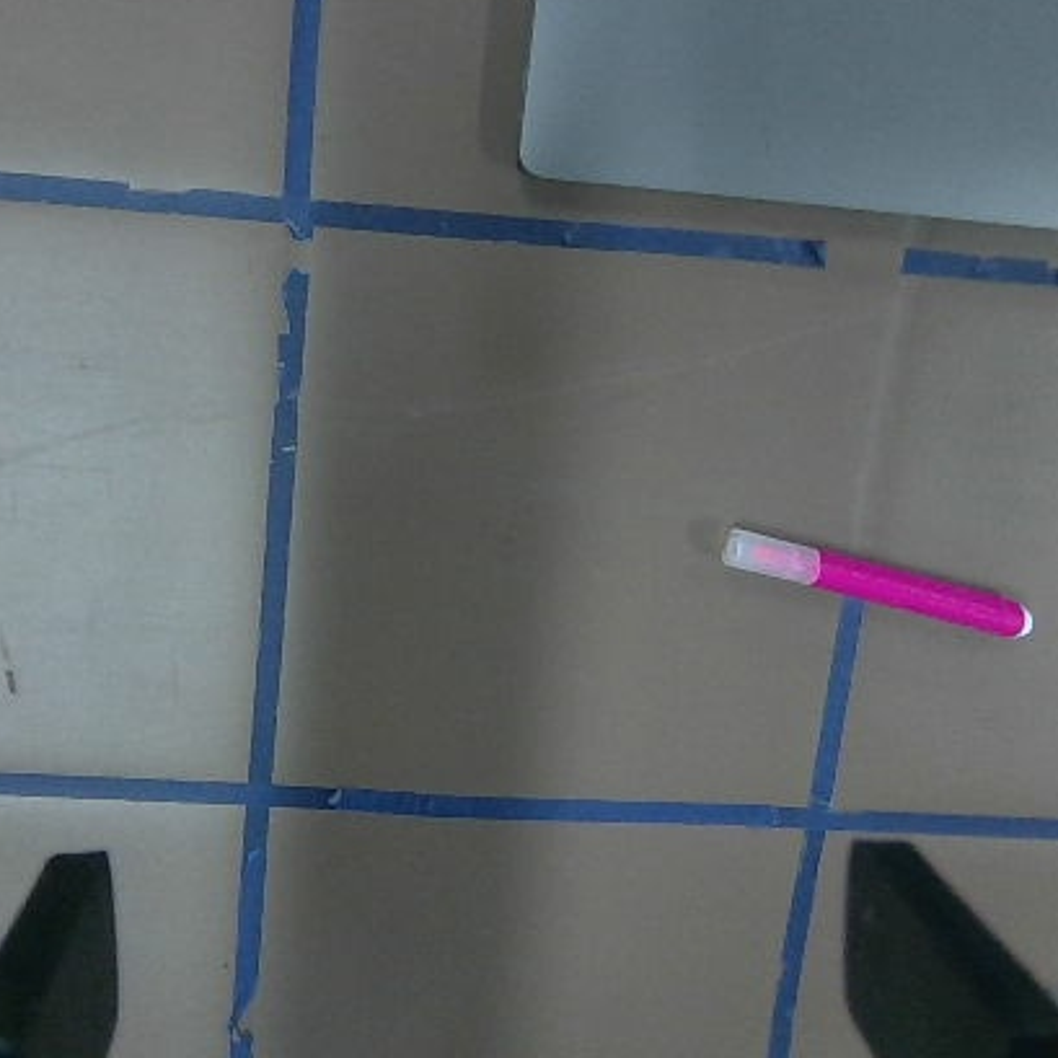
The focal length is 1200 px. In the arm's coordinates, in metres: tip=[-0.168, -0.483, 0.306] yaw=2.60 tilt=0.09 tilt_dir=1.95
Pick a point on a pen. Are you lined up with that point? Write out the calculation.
Pen: pixel (875, 583)
Where the gripper would land: (357, 453)
Error right in the picture: about 0.211 m
Error up in the picture: about -0.060 m
Picture right, in the arm's axes = (cos(yaw), sin(yaw)) = (cos(2.60), sin(2.60)) = (-0.857, 0.516)
Picture up, in the arm's axes = (-sin(yaw), cos(yaw)) = (-0.516, -0.857)
Move = error right * picture right + error up * picture up = 0.211 * (-0.857, 0.516) + (-0.060) * (-0.516, -0.857) = (-0.150, 0.160) m
Target = tip + move = (-0.168, -0.483) + (-0.150, 0.160) = (-0.318, -0.323) m
Length of the move = sqrt((-0.150)^2 + 0.160^2) = 0.219 m
Lined up (within 0.02 m)? 0.219 >= 0.02, so no
